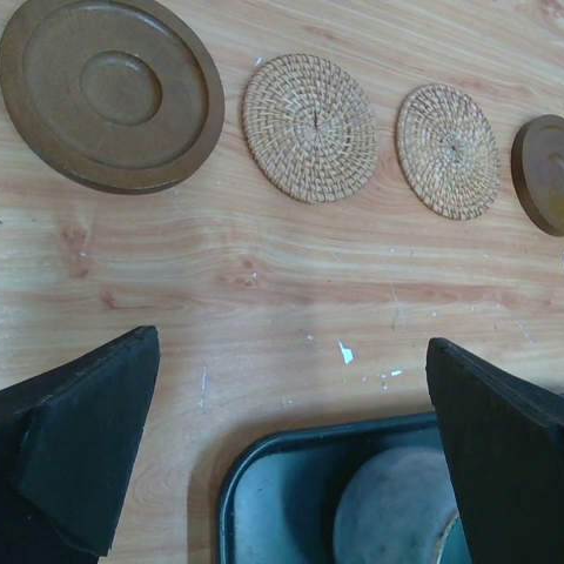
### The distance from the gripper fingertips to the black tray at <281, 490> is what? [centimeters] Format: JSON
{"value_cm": 14.4}

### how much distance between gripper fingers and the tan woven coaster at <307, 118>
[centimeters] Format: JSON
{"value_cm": 18.9}

